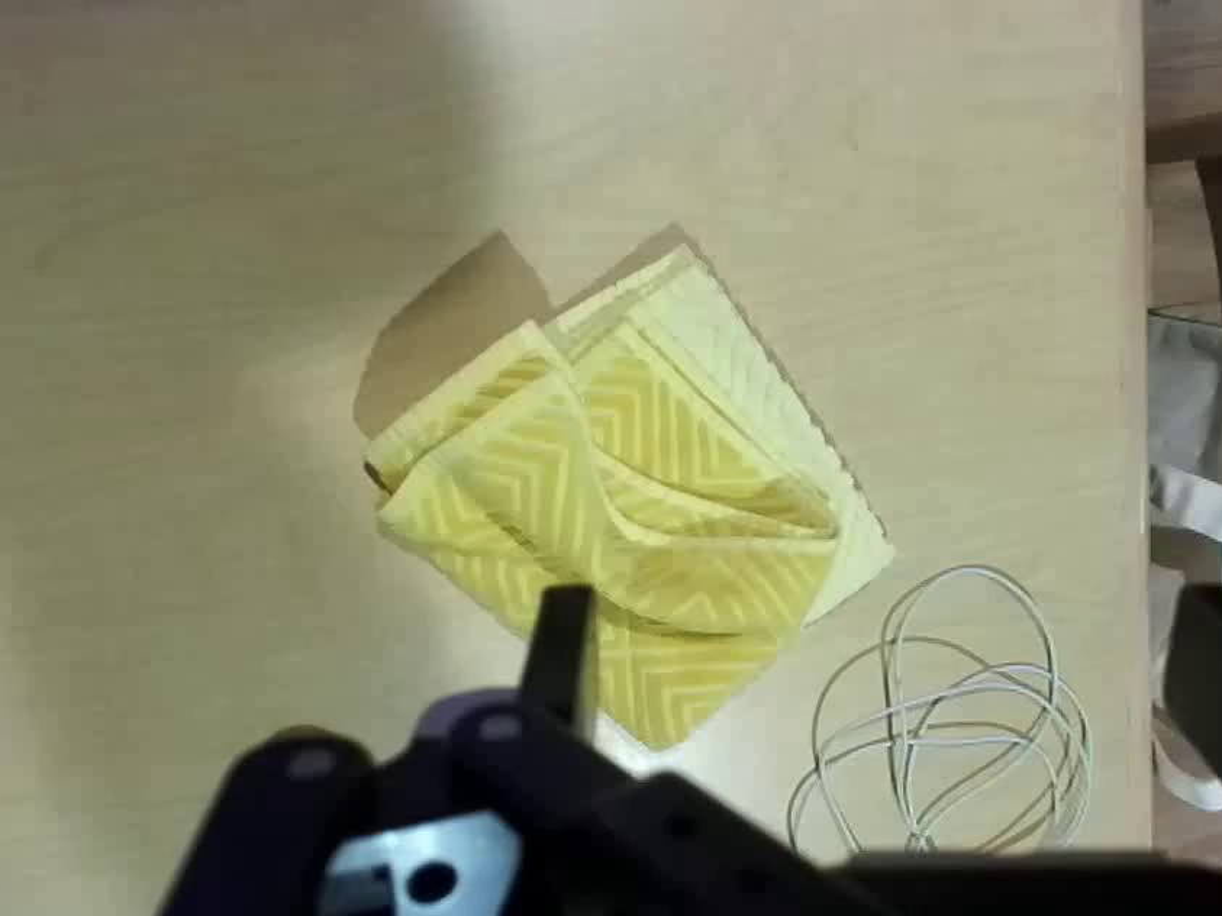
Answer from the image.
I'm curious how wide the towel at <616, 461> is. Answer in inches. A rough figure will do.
Around 7 inches, I'd say.
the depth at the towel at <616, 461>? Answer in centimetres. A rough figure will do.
Close to 53 centimetres.
